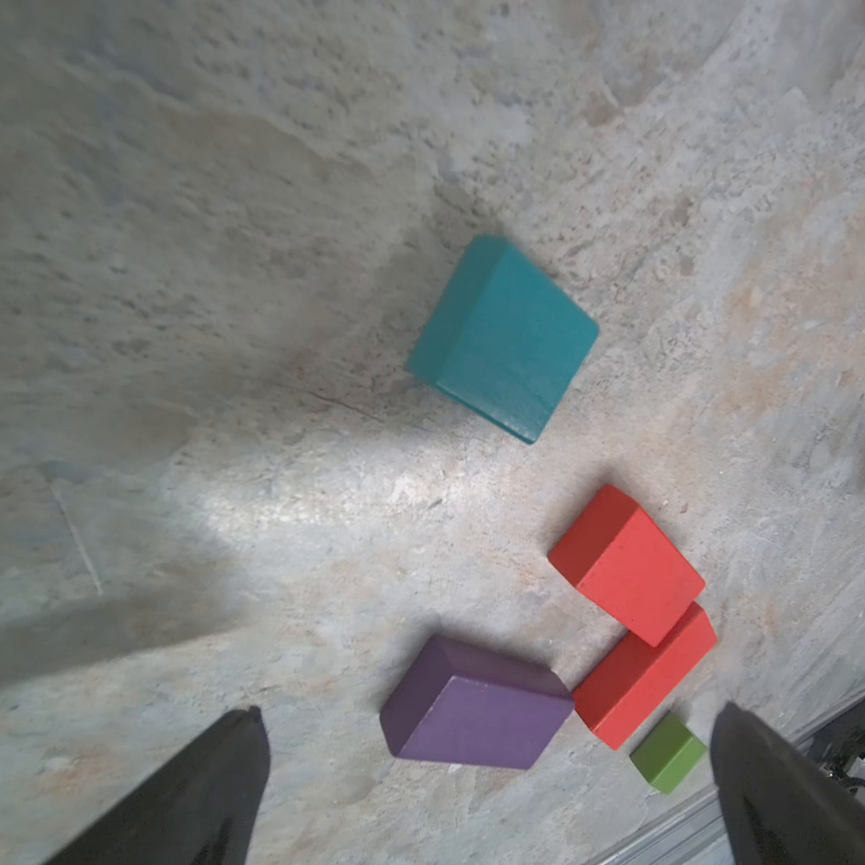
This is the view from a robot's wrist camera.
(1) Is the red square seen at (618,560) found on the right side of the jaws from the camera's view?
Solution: yes
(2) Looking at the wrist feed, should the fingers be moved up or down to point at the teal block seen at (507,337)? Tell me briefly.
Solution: Up in the wrist-cam view.
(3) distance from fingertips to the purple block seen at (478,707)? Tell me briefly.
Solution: It measures 45 mm.
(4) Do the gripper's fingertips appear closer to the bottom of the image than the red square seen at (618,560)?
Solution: Yes.
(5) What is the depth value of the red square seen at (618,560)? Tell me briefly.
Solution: The red square seen at (618,560) sits about 142 mm away.
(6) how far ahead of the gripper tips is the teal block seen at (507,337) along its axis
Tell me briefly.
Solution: 31 mm forward.
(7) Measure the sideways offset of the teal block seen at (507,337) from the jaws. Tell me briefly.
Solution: Just about 3 mm to the right.
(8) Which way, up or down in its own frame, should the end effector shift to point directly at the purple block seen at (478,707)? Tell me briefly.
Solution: Move down.
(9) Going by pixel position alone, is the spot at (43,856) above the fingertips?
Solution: No.
